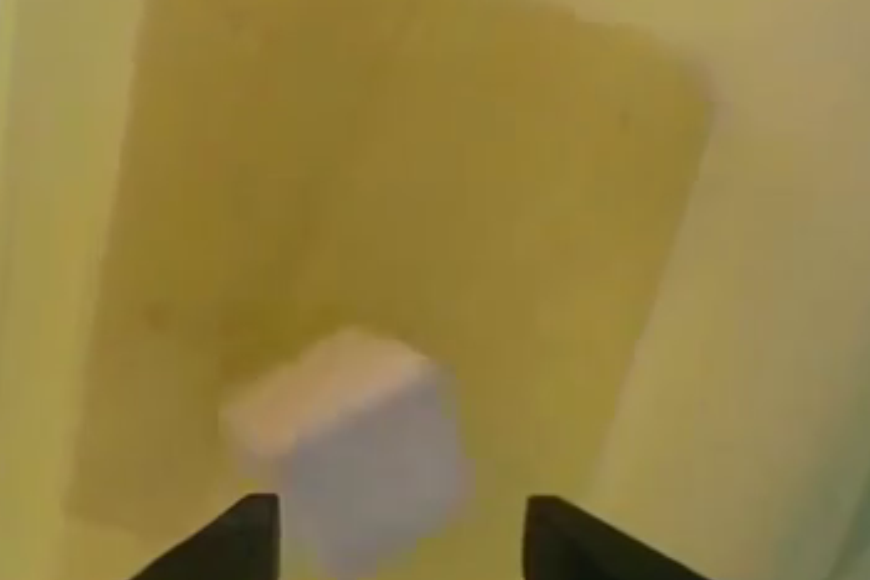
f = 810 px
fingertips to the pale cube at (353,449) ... 2.2 centimetres
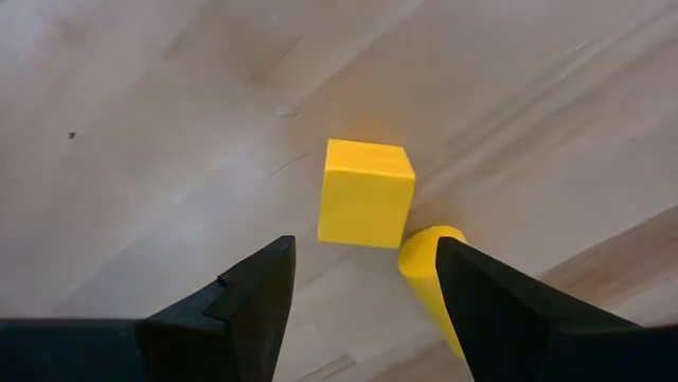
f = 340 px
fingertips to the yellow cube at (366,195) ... 1.9 centimetres
